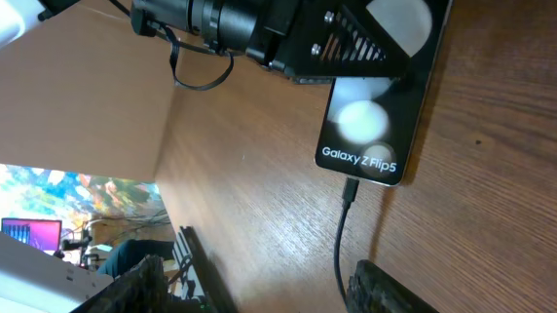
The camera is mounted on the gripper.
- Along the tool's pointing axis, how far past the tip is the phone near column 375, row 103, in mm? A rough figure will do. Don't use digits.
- One hundred eighty-eight millimetres
